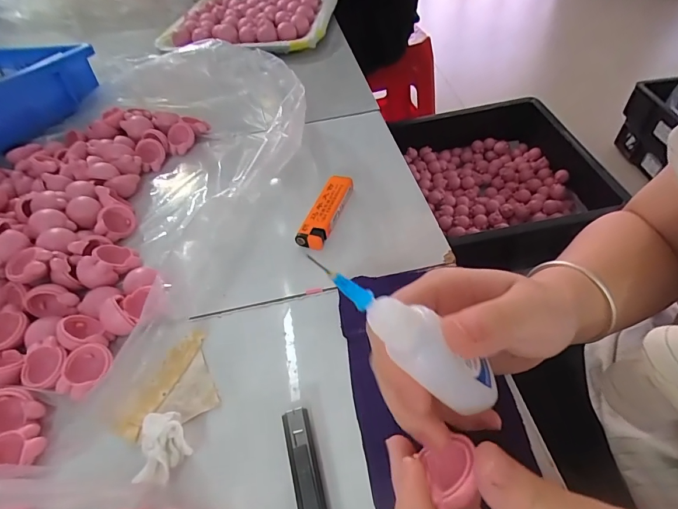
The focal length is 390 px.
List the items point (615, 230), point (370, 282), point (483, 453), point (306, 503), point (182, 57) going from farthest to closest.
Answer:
point (182, 57), point (615, 230), point (370, 282), point (306, 503), point (483, 453)

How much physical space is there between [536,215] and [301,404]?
29.20 inches

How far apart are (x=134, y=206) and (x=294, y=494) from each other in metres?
0.298

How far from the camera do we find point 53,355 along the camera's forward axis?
0.843 ft

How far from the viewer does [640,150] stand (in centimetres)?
139.8

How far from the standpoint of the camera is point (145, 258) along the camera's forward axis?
332mm

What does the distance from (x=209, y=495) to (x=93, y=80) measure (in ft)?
1.657

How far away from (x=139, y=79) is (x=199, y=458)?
397mm

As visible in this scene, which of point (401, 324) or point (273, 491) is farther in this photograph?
point (273, 491)

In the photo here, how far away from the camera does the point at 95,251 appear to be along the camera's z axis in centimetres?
30.6

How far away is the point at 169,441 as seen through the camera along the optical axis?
0.212 m

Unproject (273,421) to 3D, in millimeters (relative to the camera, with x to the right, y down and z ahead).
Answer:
(-38, 97, 229)

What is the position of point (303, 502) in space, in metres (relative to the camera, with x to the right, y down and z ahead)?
(-0.018, 0.126, 0.200)

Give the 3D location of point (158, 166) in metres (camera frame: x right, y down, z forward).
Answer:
(-0.190, -0.093, 0.416)

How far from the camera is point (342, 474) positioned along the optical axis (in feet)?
0.687

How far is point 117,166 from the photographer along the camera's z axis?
0.380m

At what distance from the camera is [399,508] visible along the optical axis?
13.8cm

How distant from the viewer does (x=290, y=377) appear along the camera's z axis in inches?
9.76

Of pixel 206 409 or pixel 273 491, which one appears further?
pixel 206 409

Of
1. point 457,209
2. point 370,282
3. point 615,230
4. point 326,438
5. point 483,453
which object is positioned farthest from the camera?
point 457,209

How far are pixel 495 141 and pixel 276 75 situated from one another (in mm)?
757

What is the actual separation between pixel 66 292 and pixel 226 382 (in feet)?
0.472
